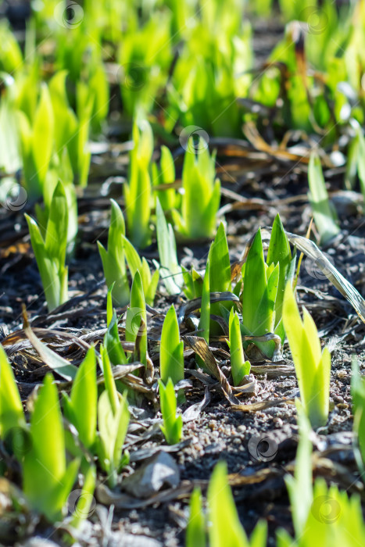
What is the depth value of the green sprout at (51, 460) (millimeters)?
It's about 592 mm away.

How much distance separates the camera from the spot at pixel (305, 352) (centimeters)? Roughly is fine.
66 cm or so.

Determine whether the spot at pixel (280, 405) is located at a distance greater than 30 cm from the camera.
yes

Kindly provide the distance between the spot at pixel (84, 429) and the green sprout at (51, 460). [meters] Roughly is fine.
Estimated: 0.05 m.

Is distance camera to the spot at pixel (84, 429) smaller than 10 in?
no

